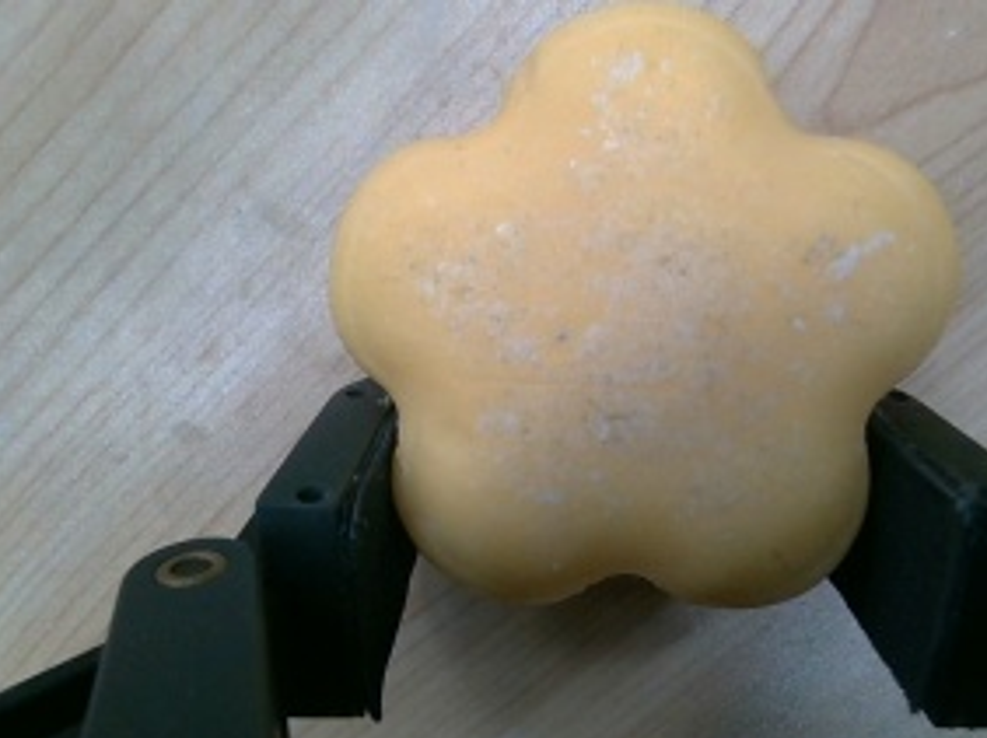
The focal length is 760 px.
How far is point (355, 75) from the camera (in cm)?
10.3
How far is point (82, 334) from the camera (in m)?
0.110
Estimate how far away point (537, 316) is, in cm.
6.9
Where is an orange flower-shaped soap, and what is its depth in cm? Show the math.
Pixel: (649, 274)
Endpoints: (355, 199), (867, 418)
Size in the image = sqrt((867 - 355)^2 + (418 - 199)^2) = 557 px
Physical size: about 5.4 cm
Distance from the camera = focal length * physical size / size in the image = 760 * 5.4 / 557 = 7.4 cm
